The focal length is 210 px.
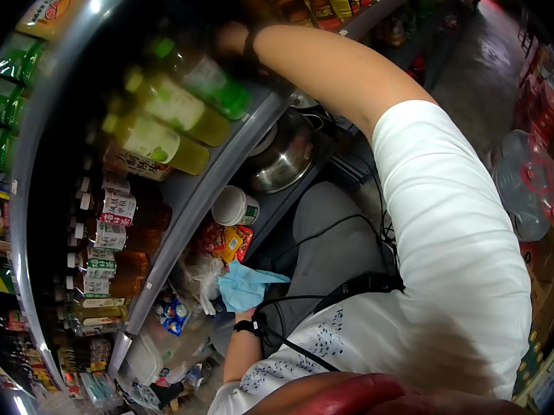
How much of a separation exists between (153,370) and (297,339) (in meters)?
0.644

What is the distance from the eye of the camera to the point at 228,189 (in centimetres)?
64.5

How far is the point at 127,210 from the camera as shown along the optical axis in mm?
321

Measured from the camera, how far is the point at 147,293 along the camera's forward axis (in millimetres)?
446

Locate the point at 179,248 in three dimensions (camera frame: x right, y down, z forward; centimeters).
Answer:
(-21.9, 8.9, 43.4)

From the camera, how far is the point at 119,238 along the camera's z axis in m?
0.329

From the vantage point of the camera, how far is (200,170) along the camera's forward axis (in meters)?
0.395

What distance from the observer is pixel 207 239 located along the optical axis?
0.757 meters

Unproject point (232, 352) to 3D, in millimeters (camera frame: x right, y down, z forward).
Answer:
(-132, 422, 510)

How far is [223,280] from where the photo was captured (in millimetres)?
611

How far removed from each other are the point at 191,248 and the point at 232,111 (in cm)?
55.1

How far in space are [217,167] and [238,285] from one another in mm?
384

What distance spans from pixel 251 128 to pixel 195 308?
0.654m

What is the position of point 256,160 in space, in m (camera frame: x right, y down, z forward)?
(-0.069, -0.159, 0.705)

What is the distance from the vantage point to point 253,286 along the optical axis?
631 mm

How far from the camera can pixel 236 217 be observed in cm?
63.6

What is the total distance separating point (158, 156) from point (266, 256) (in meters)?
0.806
